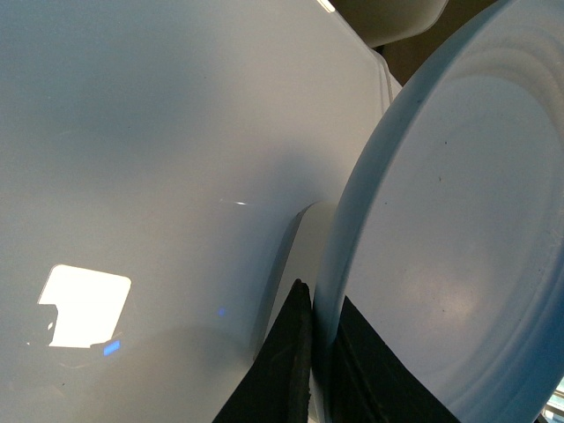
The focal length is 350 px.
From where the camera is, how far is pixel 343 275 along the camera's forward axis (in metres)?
0.083

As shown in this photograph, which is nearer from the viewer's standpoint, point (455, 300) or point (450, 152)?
point (450, 152)

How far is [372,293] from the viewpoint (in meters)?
0.121

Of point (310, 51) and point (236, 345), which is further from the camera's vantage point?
point (310, 51)

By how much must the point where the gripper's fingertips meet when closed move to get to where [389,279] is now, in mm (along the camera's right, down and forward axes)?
(29, 1, 22)

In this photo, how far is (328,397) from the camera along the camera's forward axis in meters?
0.082

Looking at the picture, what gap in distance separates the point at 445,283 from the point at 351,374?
0.095 meters

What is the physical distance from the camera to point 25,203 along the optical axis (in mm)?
278

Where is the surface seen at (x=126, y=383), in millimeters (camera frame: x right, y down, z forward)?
(-149, 161, 335)

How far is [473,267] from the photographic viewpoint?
158mm

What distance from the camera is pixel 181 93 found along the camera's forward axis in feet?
1.189

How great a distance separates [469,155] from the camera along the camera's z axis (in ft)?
0.438

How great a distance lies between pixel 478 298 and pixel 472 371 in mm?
42

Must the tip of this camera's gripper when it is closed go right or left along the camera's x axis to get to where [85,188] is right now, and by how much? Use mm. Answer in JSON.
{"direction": "left", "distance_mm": 182}

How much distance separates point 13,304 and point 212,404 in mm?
234

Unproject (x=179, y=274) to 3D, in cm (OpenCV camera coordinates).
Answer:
(-10.7, 6.1, 36.8)

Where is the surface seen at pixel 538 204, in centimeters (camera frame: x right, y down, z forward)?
(12.9, -0.6, 17.4)

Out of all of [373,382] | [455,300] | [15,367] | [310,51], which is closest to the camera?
[373,382]

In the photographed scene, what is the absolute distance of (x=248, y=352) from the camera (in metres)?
0.430

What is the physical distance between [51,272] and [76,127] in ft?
0.411

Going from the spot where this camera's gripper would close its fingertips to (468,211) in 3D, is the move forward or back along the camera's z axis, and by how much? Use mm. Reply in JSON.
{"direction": "forward", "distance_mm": 41}

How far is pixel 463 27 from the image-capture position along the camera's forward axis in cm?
9.1

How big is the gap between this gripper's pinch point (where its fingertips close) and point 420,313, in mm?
63

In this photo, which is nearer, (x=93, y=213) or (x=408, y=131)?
(x=408, y=131)

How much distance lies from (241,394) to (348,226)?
0.043m

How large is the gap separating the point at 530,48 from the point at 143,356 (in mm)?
372

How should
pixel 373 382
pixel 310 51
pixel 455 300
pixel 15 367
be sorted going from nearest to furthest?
pixel 373 382 < pixel 455 300 < pixel 15 367 < pixel 310 51
